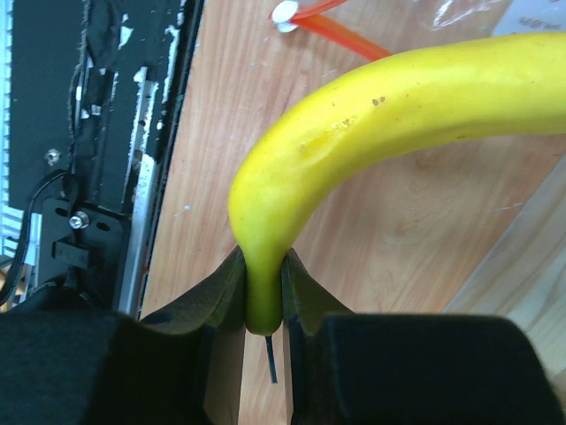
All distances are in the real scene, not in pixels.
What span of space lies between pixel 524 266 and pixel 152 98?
261 mm

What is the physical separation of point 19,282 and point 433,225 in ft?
1.129

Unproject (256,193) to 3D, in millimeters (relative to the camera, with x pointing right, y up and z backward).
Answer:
(-8, 6, -114)

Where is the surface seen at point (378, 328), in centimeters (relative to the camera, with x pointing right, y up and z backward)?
(0.9, -1.1, -3.3)

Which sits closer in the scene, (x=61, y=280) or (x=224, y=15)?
(x=224, y=15)

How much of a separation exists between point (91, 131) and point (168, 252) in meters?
0.106

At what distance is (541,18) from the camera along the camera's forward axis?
0.628ft

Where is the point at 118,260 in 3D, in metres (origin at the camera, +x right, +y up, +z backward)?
(-0.131, -0.041, -0.276)

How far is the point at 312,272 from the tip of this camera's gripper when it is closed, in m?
0.117

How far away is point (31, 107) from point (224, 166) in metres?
0.149

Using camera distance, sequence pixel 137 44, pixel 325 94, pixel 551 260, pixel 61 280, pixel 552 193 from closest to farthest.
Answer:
1. pixel 325 94
2. pixel 551 260
3. pixel 552 193
4. pixel 137 44
5. pixel 61 280

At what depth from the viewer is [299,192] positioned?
4.42 inches

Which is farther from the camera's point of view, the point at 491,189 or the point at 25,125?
the point at 25,125

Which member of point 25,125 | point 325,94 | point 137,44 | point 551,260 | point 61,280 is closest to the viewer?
point 325,94

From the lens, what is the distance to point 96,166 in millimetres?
259

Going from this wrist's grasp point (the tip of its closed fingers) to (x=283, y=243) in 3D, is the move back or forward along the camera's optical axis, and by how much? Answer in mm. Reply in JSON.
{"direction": "back", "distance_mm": 29}

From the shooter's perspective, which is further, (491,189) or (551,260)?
(491,189)

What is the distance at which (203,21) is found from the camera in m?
0.219

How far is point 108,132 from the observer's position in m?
0.250

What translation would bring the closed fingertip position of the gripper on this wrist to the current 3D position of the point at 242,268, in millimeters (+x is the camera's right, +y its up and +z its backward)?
(-7, -1, 31)

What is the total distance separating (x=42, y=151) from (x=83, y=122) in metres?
0.043

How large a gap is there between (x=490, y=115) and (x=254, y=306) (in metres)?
0.099

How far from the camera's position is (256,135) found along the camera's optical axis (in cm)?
23.5

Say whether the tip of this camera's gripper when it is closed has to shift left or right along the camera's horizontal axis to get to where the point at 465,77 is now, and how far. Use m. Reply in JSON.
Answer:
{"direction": "right", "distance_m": 0.061}

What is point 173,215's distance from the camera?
0.860ft

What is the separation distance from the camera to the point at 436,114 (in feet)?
0.338

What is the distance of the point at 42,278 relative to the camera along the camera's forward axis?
11.30 inches
